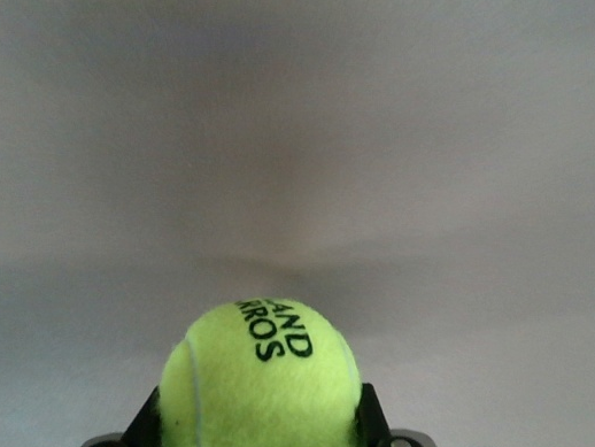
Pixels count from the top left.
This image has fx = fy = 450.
Question: The fuzzy yellow ball at column 259, row 400 is how far from the camera? Measure in millimetres.
Answer: 124 mm.

Question: distance from camera to point column 338, row 138? Measure in millimetres.
Answer: 161 mm.

Question: closer to camera: point column 379, row 164 or point column 364, row 380?
Answer: Point column 379, row 164.

Question: In three-dimensional space, how far apart are point column 186, row 305 and point column 338, row 138? Measure in millimetres.
Answer: 101 mm.

Question: Which has the larger distance to the camera, point column 186, row 305 or point column 128, row 102?
Answer: Point column 186, row 305.

Question: what depth is point column 103, row 102 at
Measure in millimetres.
Answer: 153 mm.

Question: Point column 364, row 380 is how far from the fuzzy yellow ball at column 259, row 400? Measure in millimetres.
Answer: 115 mm.

